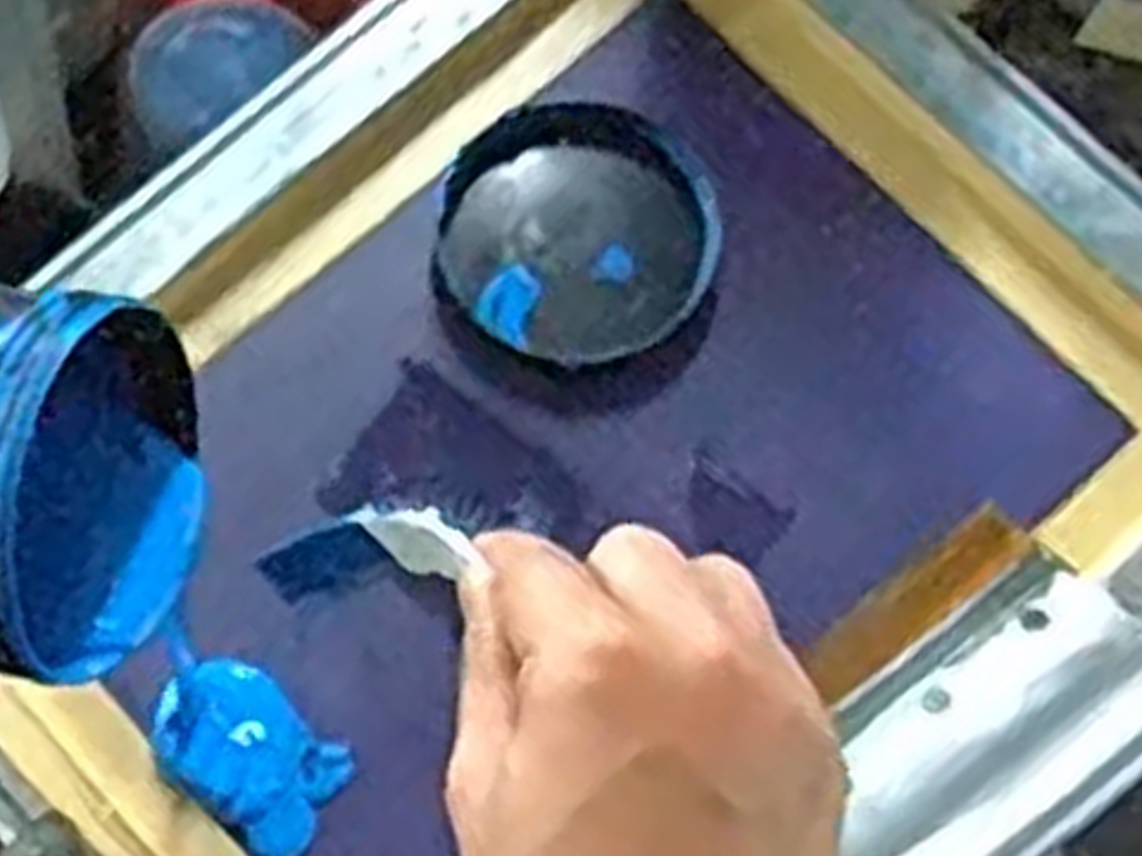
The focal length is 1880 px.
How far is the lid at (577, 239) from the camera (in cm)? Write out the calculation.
Edges: (434, 239), (721, 239)
Physical size ≈ 11.7 cm
Size in pixels = 721 − 434 = 287 px
Depth = focal length × physical size / size in pixels = 1880 × 11.7 / 287 = 76.6 cm
